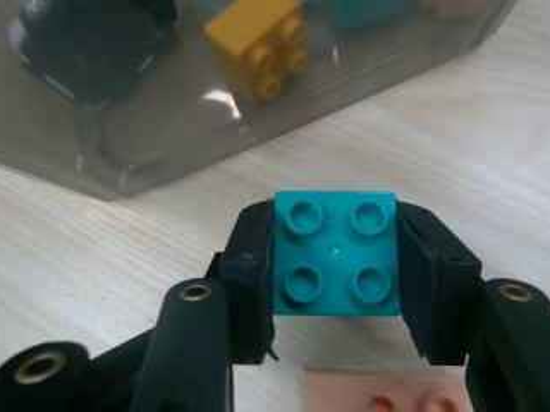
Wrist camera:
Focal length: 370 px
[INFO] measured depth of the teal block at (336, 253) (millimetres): 83
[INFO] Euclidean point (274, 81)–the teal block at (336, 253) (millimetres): 67
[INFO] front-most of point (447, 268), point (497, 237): point (447, 268)
